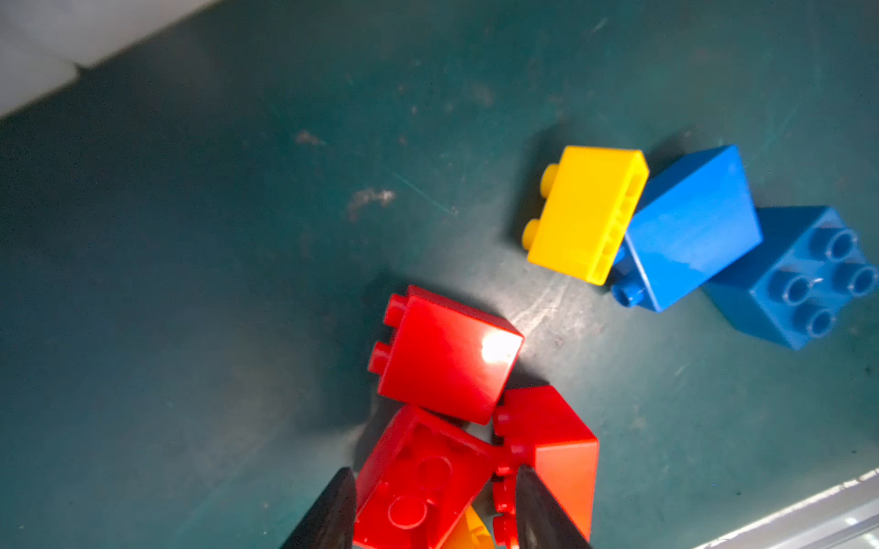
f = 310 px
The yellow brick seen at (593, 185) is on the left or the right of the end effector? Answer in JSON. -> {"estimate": "right"}
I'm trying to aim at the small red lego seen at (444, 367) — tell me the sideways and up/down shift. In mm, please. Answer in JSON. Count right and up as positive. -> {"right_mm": 4, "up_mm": 25}
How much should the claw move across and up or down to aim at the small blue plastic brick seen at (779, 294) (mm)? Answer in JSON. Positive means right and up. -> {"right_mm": 106, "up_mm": 46}
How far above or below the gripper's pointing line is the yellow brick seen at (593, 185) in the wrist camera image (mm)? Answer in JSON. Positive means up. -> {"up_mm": 75}
